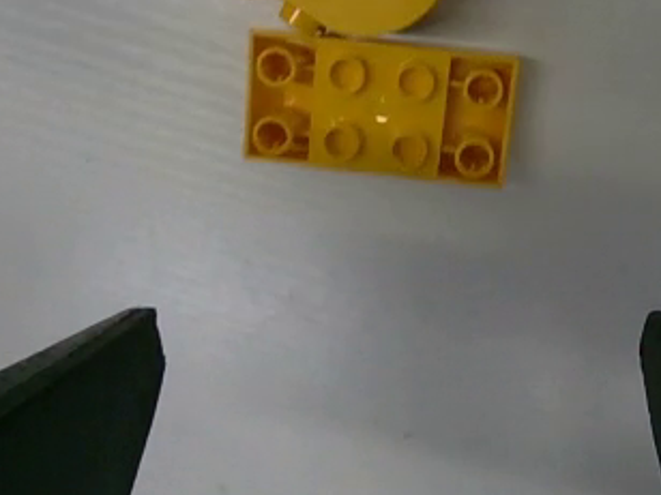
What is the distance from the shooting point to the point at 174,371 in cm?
24.7

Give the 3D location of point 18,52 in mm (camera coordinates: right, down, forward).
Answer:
(-80, -50, 226)

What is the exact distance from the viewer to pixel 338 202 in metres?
0.23

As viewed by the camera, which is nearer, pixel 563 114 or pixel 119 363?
pixel 119 363

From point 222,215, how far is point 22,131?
0.06m

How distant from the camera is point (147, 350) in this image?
0.15 metres

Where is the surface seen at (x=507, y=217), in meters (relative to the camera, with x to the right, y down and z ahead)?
(0.047, -0.008, 0.219)

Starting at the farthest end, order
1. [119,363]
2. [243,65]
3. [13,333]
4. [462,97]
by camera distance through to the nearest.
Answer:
[13,333] > [243,65] > [462,97] > [119,363]

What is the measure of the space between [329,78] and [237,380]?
96mm

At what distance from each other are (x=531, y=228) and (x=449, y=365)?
0.04 metres

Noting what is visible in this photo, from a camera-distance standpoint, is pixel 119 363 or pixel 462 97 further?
pixel 462 97

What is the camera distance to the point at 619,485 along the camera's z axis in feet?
0.78

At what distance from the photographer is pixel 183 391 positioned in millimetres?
249

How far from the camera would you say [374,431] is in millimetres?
244

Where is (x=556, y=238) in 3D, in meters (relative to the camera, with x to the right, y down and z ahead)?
(0.060, -0.002, 0.219)

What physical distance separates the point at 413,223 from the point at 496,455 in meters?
0.07

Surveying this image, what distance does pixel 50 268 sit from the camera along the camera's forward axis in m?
0.24

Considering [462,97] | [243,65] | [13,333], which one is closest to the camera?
[462,97]

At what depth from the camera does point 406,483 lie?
0.813 ft

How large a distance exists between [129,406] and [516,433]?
131 millimetres

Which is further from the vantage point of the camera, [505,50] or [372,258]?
[372,258]

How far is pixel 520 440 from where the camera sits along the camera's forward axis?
23.8 cm
